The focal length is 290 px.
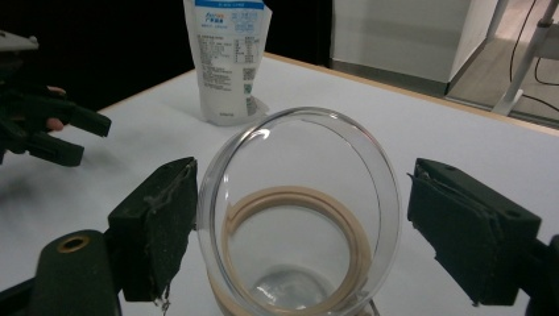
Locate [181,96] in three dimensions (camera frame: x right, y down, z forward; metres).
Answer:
(-0.164, -0.102, 0.479)

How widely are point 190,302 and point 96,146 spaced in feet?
0.92

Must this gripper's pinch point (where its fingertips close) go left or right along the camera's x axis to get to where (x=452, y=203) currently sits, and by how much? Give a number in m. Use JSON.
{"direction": "right", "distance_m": 0.036}

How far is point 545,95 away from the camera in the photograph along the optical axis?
1509mm

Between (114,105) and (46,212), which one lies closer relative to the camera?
(46,212)

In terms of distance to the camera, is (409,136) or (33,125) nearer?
(33,125)

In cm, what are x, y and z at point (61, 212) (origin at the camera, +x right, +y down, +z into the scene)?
(-23.4, 5.9, 30.6)

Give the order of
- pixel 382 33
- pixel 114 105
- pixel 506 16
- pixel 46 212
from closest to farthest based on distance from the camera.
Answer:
pixel 46 212 → pixel 114 105 → pixel 382 33 → pixel 506 16

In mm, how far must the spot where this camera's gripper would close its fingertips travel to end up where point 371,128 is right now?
278

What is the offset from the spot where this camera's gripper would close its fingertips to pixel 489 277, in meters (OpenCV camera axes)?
(0.039, 0.021, -0.048)

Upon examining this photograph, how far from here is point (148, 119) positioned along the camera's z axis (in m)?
0.44

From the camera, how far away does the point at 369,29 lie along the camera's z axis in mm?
1611

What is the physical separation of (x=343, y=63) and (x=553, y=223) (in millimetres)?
1718

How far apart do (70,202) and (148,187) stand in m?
0.32

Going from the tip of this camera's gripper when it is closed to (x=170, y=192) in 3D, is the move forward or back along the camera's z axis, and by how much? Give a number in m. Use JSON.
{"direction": "back", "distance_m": 0.038}

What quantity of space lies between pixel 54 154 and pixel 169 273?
10.12 inches

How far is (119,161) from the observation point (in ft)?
1.20

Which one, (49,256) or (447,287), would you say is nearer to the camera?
(49,256)

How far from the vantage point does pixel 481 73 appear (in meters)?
1.74

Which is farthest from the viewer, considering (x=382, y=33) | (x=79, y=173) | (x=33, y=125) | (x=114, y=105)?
(x=382, y=33)

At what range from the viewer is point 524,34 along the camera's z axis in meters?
2.03

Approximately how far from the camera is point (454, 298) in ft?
0.66

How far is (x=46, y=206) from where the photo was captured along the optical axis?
31.7cm

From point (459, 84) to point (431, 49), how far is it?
329 mm

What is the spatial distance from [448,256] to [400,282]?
161 mm

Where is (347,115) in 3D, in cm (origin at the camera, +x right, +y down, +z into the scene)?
(9.3, -5.8, 39.2)

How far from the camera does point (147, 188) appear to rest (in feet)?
0.24
